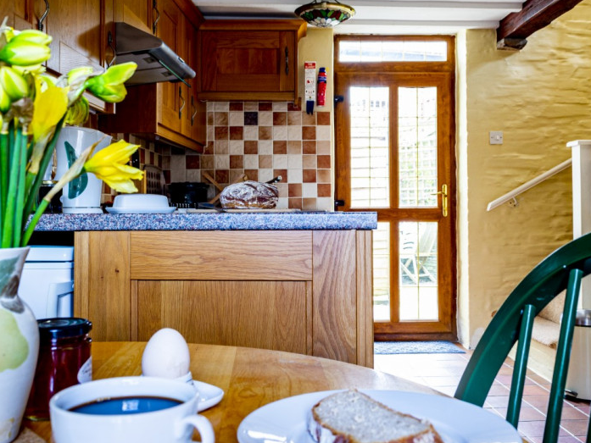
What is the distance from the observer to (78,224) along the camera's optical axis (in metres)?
1.76

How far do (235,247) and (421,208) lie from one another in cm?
338

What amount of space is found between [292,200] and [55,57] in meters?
2.63

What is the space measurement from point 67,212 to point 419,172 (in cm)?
338

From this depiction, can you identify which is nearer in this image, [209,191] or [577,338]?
[577,338]

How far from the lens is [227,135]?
456cm

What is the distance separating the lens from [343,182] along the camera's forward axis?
16.0ft

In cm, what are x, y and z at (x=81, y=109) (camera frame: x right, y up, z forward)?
(-22, 12, 63)

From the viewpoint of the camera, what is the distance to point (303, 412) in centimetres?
62

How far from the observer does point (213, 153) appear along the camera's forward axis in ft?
15.0

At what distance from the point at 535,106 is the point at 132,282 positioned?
3849 millimetres

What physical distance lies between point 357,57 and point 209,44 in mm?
1290

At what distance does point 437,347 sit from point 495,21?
98.3 inches

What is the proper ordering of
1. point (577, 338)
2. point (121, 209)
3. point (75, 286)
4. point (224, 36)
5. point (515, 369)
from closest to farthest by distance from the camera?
point (515, 369) → point (75, 286) → point (121, 209) → point (577, 338) → point (224, 36)

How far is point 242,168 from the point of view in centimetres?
458

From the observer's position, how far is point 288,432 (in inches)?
22.7

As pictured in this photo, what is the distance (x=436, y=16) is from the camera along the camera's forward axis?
437cm

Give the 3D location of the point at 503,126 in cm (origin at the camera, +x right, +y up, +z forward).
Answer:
(159, 73, 462)

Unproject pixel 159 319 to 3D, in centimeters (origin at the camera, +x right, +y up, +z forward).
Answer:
(-39, -28, 176)

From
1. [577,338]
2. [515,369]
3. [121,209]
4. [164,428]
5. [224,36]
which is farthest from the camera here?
[224,36]

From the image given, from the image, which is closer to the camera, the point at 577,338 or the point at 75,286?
the point at 75,286

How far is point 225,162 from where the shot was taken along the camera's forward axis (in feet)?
15.0
